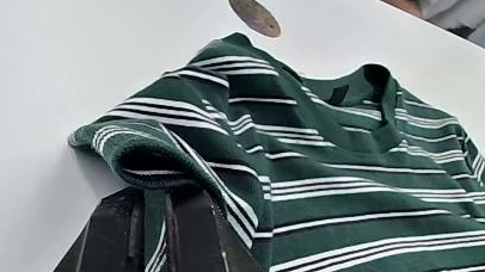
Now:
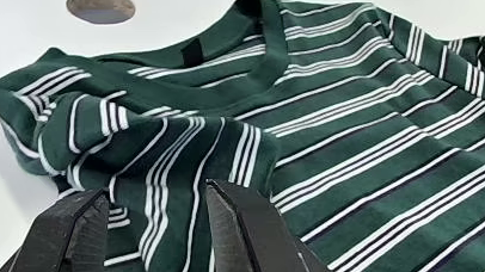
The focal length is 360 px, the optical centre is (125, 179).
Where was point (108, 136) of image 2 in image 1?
moved
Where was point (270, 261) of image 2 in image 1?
on the gripper
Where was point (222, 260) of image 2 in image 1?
on the gripper
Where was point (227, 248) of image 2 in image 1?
on the gripper
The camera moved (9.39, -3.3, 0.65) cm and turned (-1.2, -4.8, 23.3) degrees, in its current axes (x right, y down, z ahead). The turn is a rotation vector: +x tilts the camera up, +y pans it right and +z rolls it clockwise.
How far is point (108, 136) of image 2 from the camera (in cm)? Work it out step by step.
Same point in image 1: it moved, so can't triangulate
Estimated depth ≈ 18.3 cm
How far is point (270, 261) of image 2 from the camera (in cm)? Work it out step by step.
Same point in image 1: it moves with the camera, so can't triangulate
Estimated depth ≈ 6.3 cm
